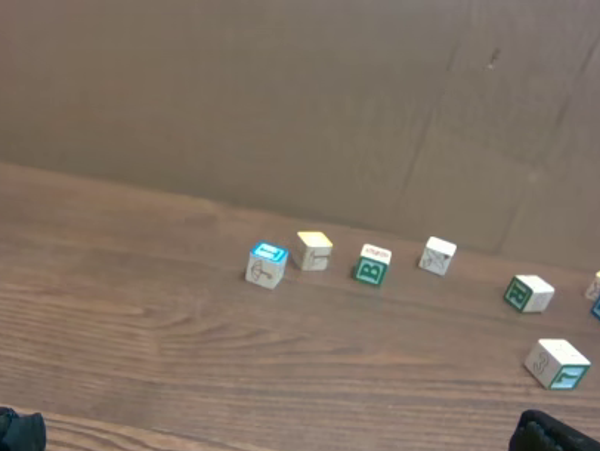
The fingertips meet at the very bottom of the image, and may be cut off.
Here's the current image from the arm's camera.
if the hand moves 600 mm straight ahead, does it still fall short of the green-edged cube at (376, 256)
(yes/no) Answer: No.
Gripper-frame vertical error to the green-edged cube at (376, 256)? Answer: Down: 135 mm.
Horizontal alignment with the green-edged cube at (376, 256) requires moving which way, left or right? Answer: right
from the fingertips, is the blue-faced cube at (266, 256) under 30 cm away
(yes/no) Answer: No.
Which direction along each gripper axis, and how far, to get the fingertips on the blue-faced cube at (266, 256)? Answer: Right: 9 mm, down: 118 mm and forward: 341 mm.
